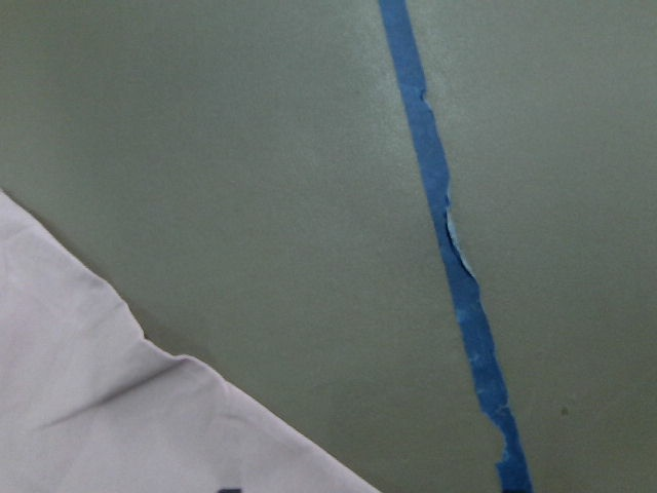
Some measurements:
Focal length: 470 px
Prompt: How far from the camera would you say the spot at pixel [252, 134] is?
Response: The spot at pixel [252, 134] lies at roughly 18.7 centimetres from the camera.

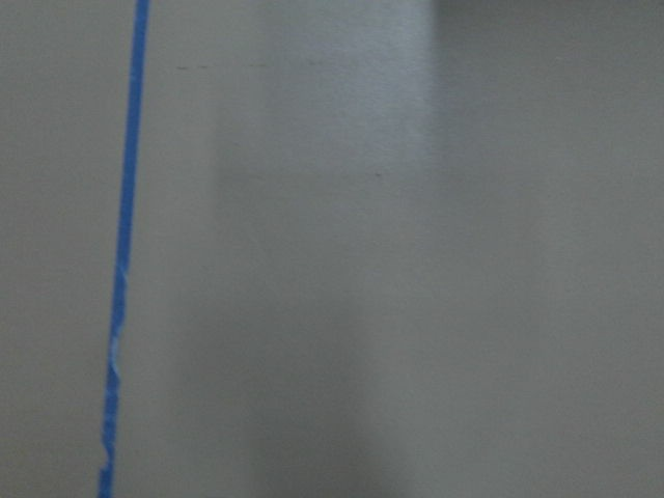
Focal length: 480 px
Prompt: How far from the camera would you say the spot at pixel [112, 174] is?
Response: The spot at pixel [112, 174] lies at roughly 34.0 centimetres from the camera.

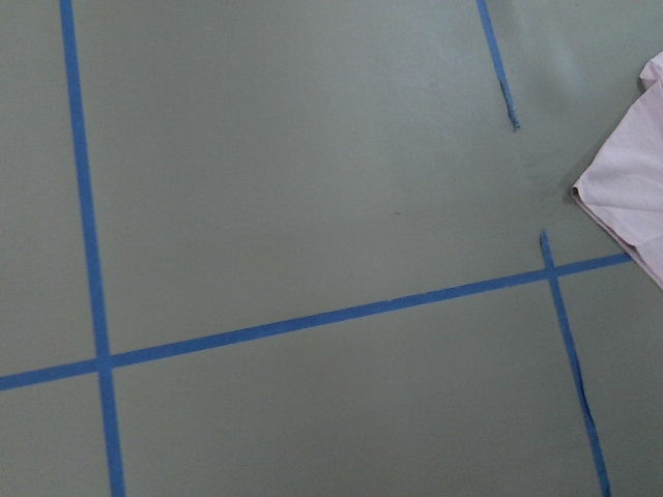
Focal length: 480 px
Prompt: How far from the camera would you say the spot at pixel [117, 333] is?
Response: The spot at pixel [117, 333] lies at roughly 37.2 centimetres from the camera.

